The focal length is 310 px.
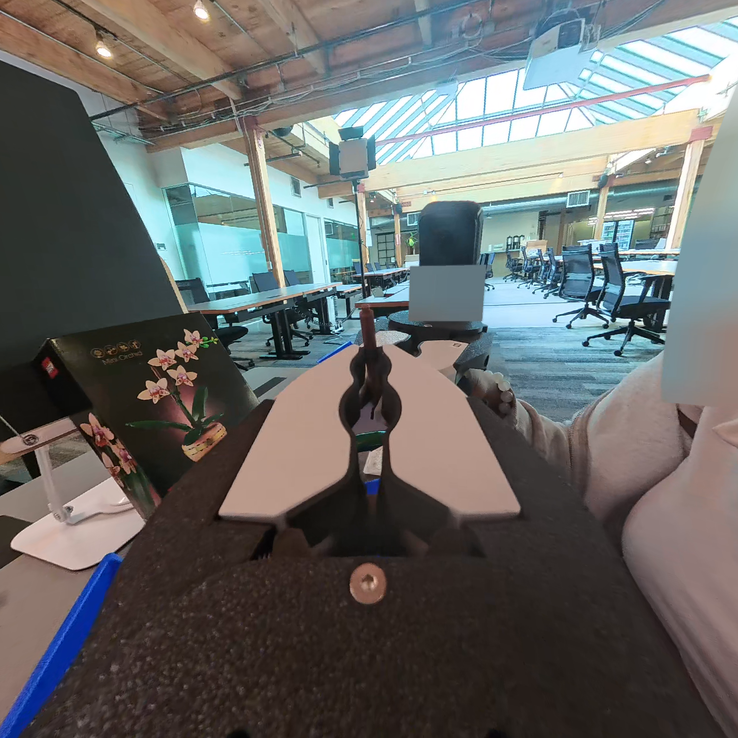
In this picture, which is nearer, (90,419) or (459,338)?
(459,338)

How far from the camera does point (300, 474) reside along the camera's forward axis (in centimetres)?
7.2

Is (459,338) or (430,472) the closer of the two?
(430,472)

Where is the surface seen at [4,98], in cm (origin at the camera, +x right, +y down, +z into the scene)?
(-45.1, -33.4, 38.3)

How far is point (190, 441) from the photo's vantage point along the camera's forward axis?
1.276 ft

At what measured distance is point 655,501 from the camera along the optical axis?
10.80 inches

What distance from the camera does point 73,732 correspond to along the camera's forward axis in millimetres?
38

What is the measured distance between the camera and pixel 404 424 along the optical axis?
0.086 m

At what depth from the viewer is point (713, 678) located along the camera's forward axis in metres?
0.204

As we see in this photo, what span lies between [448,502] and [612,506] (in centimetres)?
38.4

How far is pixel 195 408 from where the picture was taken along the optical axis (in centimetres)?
41.2

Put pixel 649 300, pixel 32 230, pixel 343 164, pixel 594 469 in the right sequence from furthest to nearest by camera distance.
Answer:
pixel 649 300 → pixel 343 164 → pixel 32 230 → pixel 594 469

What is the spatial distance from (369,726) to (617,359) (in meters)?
3.547

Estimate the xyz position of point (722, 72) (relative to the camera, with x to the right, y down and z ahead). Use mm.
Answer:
(4683, -3925, 4103)

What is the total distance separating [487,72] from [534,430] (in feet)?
15.129

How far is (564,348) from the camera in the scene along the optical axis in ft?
10.590

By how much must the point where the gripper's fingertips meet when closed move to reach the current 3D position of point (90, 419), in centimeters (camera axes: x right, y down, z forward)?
(-30.7, 6.4, 19.6)

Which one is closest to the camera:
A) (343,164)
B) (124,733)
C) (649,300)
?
(124,733)

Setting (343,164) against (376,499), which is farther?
(343,164)

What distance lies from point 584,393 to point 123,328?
2.648 m

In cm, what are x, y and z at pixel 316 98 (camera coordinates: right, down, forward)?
(-65.4, -339.5, 388.8)

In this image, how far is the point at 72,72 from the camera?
3.378 m

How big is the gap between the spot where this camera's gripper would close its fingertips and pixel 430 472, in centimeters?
8.0

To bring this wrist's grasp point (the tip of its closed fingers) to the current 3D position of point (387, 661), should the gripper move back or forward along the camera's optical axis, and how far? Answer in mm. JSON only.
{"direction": "back", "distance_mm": 102}

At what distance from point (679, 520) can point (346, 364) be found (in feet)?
1.029

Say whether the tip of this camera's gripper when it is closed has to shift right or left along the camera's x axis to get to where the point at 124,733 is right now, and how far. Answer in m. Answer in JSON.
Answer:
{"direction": "left", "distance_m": 0.029}

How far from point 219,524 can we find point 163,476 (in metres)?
0.365
